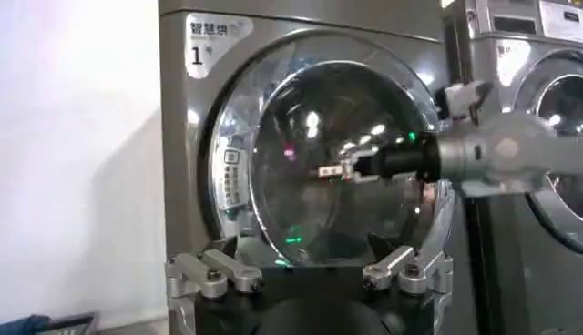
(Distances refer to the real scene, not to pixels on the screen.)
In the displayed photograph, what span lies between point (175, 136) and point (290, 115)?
0.215 m

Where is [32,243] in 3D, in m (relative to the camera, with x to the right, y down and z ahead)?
(-0.834, 0.232, 0.958)

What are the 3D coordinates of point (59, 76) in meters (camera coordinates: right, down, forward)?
(-0.810, -0.329, 1.038)

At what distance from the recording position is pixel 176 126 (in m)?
0.508

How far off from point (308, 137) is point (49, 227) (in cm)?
94.5

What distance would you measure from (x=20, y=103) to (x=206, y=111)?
0.893 m

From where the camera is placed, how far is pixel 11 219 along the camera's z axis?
3.094 ft

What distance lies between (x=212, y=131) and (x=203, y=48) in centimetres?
14.8

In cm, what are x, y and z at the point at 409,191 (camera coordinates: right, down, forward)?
(25.4, 4.4, 65.2)

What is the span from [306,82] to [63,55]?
0.981 meters

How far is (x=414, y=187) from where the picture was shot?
643 mm

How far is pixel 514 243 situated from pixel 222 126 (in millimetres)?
705

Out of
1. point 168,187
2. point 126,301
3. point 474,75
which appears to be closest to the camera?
point 168,187

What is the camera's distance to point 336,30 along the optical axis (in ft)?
1.992

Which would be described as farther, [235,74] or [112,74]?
[112,74]

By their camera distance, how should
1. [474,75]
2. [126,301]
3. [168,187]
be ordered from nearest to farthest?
[168,187] < [474,75] < [126,301]

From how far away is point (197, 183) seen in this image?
0.502 metres

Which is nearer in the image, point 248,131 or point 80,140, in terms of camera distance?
point 248,131

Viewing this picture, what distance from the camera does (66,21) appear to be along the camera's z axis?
3.476ft

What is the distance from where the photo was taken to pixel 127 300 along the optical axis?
104.2 centimetres

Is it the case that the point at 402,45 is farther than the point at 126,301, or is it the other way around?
the point at 126,301

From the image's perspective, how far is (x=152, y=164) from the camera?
1.124m

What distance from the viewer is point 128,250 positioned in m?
1.060
